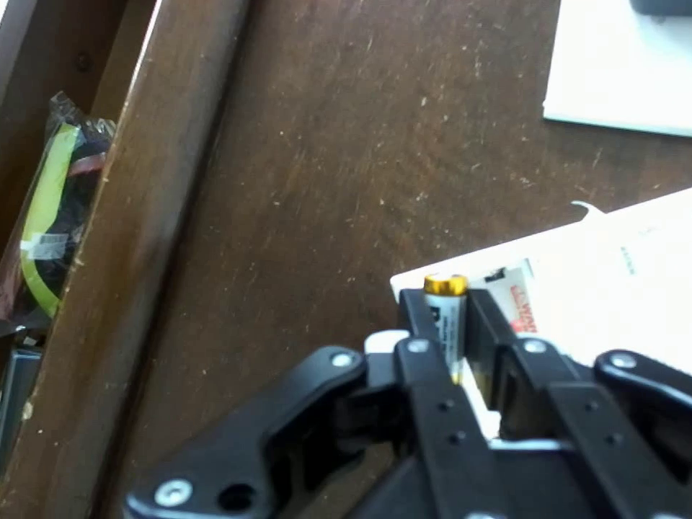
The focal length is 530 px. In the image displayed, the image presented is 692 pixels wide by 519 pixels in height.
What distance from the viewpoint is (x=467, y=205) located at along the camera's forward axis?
0.23m

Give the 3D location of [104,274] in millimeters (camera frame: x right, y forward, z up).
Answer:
(-101, 223, -6)

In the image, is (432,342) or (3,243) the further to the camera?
(3,243)

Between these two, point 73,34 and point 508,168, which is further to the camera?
point 73,34

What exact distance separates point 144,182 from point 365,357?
0.15m

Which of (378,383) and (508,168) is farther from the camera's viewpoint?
(508,168)

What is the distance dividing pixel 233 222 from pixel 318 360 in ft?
0.45

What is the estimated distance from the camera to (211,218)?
9.69 inches

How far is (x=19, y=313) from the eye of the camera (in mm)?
337

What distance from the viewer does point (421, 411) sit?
9.6 cm

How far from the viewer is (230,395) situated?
0.23 m

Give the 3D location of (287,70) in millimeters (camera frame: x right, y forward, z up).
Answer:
(-28, 251, 90)

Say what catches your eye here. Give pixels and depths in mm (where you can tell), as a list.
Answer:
- battery [448, 325]: 162 mm
- white remote [646, 288]

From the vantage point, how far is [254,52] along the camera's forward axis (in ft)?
0.83

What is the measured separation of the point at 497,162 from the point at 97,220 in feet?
0.57

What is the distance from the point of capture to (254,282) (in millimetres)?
239

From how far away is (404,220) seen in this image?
23.5 cm

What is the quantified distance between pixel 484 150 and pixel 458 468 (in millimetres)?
180
